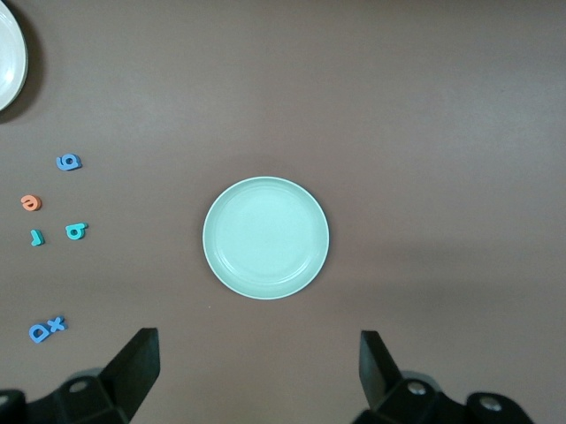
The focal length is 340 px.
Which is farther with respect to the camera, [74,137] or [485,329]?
[485,329]

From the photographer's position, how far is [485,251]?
0.565m

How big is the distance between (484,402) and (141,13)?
619 mm

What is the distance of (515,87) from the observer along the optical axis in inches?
20.81

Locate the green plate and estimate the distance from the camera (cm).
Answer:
[265, 238], 56.0 cm

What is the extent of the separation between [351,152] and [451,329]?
34.9 cm

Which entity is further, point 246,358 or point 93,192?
point 246,358

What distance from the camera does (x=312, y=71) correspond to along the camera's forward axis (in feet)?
1.730

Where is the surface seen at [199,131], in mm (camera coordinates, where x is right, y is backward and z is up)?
(-136, -541, 130)

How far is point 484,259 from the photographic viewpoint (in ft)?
1.861

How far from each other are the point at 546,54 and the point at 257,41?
44.5 cm

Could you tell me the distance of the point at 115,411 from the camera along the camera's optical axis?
0.091 m

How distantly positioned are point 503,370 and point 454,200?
319mm

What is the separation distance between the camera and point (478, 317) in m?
0.581

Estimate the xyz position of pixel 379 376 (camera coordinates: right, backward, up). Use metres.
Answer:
(0.033, -0.117, -0.056)

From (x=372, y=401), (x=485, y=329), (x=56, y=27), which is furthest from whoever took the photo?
(x=485, y=329)

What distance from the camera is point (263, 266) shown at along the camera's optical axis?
22.27 inches

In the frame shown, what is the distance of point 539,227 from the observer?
1.835ft
